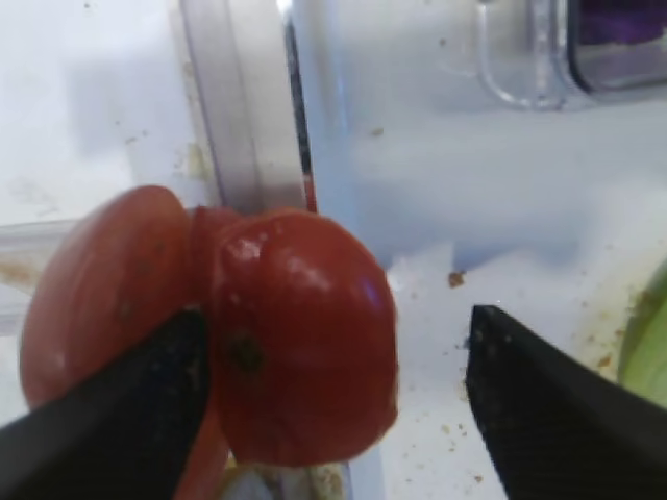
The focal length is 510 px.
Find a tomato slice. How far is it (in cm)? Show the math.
Position in the image: (299, 302)
Edge pixels: (285, 211), (321, 461)
Size in pixels = sqrt((321 - 285)^2 + (461 - 211)^2) = 253 px
Actual size ≈ 5.9 cm
Distance = focal length * actual size / size in pixels = 510 * 5.9 / 253 = 11.9 cm
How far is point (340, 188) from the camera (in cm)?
14.9
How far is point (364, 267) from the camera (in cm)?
10.7
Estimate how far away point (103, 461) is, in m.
0.071
